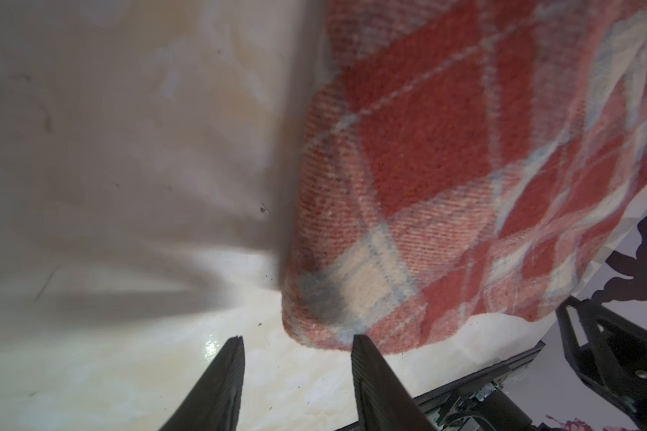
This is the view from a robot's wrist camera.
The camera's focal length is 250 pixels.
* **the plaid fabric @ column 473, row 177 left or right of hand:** right
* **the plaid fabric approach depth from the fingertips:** 1.7 cm
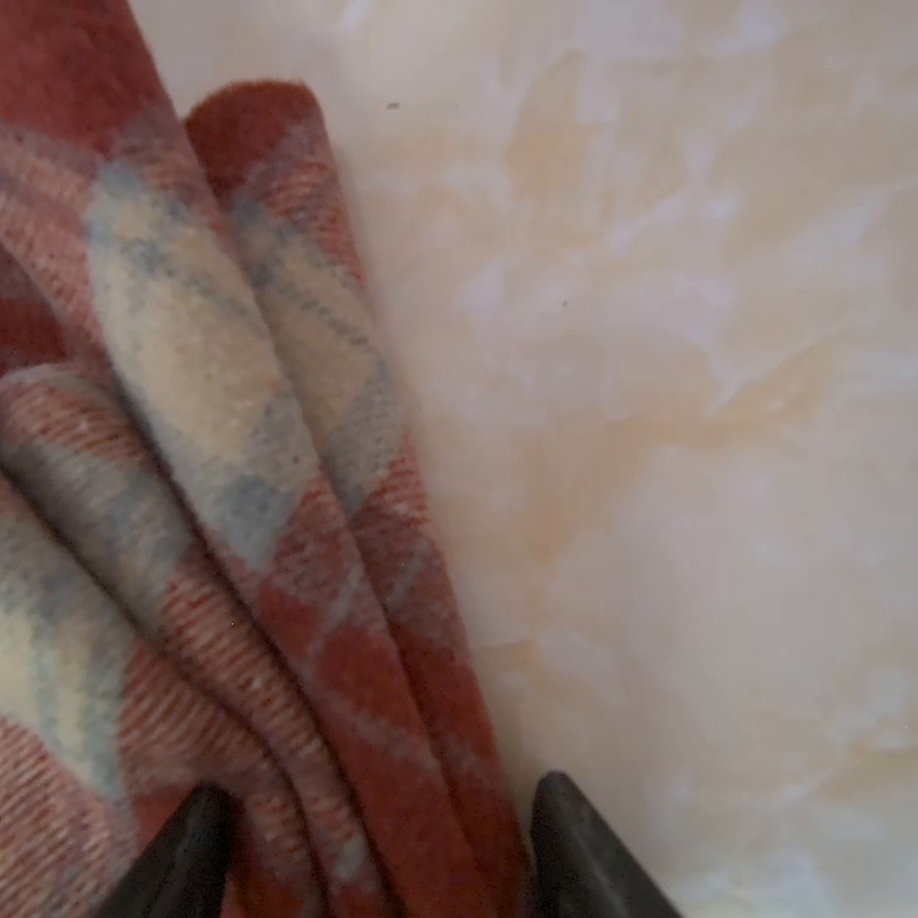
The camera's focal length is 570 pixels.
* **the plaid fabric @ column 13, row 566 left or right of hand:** left
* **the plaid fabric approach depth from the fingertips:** 1.0 cm
